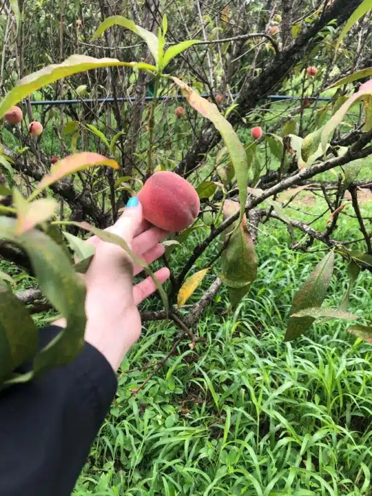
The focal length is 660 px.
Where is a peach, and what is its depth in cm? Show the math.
Location: (169, 201)
Edges: (147, 180), (191, 223)
Span in the image = √((191 − 147)² + (223 − 180)²) = 62 px
True span ≈ 6.6 cm
Depth = focal length × true span / span in the image = 660 × 6.6 / 62 = 70.3 cm
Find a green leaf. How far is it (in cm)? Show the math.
Location: (225, 136)
Edges: (173, 77), (242, 219)
Span in the image = √((242 − 173)² + (219 − 77)²) = 158 px
True span ≈ 12.7 cm
Depth = focal length × true span / span in the image = 660 × 12.7 / 158 = 53.1 cm
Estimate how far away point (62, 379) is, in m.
0.488
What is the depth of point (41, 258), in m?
0.404
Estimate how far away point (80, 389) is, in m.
0.496
